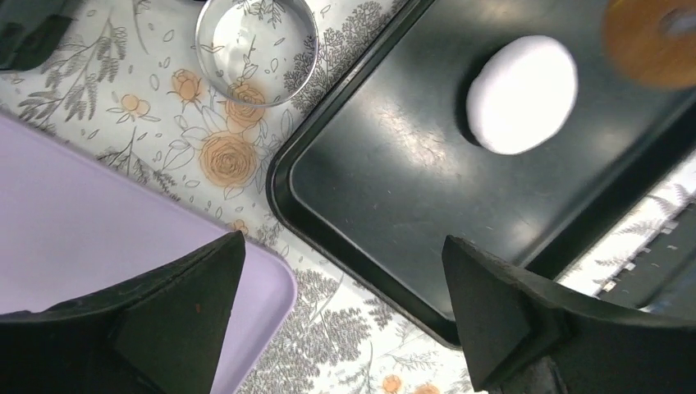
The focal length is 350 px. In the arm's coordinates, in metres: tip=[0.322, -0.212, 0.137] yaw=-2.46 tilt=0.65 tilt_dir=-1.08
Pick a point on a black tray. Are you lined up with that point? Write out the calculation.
Black tray: at (394, 189)
Going straight down, the gripper lands at: (323, 188)
Error right in the image ≈ 0.055 m
Error up in the image ≈ -0.001 m
Image right, in the arm's axes = (cos(yaw), sin(yaw)) = (cos(-2.46), sin(-2.46)) = (-0.777, -0.630)
Image up, in the arm's axes = (-sin(yaw), cos(yaw)) = (0.630, -0.777)
Move = error right × image right + error up × image up = 0.055 × (-0.777, -0.630) + (-0.001) × (0.630, -0.777) = (-0.043, -0.034) m
Target = tip + move = (0.322, -0.212) + (-0.043, -0.034) = (0.279, -0.246) m
Length of the move = √((-0.043)² + (-0.034)²) = 0.055 m
Lined up (within 0.02 m)? 0.055 ≥ 0.02, so no
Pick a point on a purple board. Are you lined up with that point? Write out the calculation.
Purple board: at (82, 238)
Going straight down, the gripper lands at: (323, 188)
Error right in the image ≈ -0.172 m
Error up in the image ≈ -0.031 m
Image right, in the arm's axes = (cos(yaw), sin(yaw)) = (cos(-2.46), sin(-2.46)) = (-0.777, -0.630)
Image up, in the arm's axes = (-sin(yaw), cos(yaw)) = (0.630, -0.777)
Move = error right × image right + error up × image up = -0.172 × (-0.777, -0.630) + (-0.031) × (0.630, -0.777) = (0.114, 0.132) m
Target = tip + move = (0.322, -0.212) + (0.114, 0.132) = (0.436, -0.080) m
Length of the move = √(0.114² + 0.132²) = 0.174 m
Lined up (within 0.02 m)? 0.174 ≥ 0.02, so no
